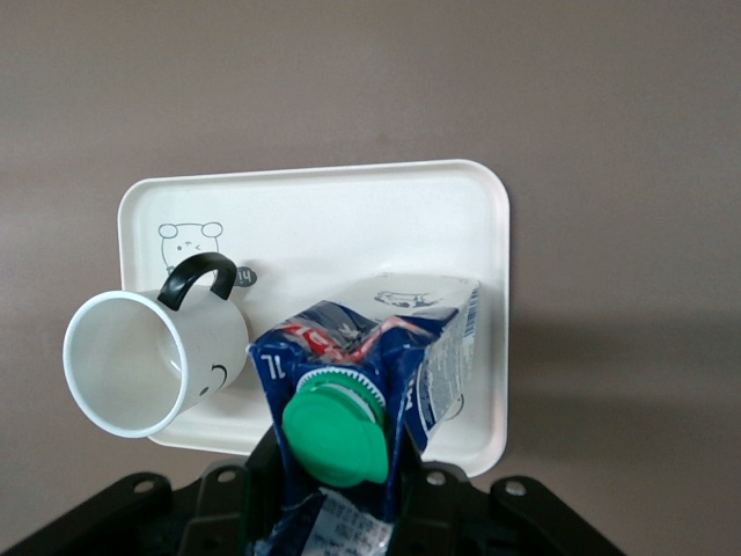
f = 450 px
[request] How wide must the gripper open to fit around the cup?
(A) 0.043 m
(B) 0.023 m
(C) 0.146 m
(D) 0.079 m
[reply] D
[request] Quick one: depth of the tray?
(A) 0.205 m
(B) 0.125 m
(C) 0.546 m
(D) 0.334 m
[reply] D
